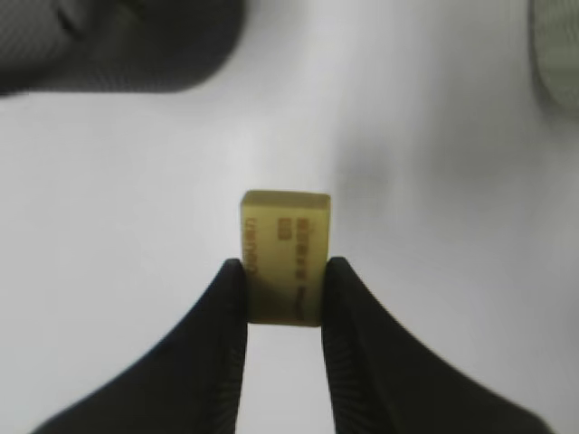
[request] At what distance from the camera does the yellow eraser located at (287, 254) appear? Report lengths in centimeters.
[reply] 10.8 centimeters.
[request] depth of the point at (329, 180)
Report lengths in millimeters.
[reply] 183 millimeters.
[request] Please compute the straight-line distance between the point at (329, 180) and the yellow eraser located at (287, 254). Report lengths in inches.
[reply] 3.1 inches.
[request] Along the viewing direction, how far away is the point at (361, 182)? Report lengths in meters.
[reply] 0.181 meters.
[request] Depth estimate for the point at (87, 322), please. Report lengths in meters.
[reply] 0.221 meters.
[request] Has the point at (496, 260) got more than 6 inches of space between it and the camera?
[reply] Yes.
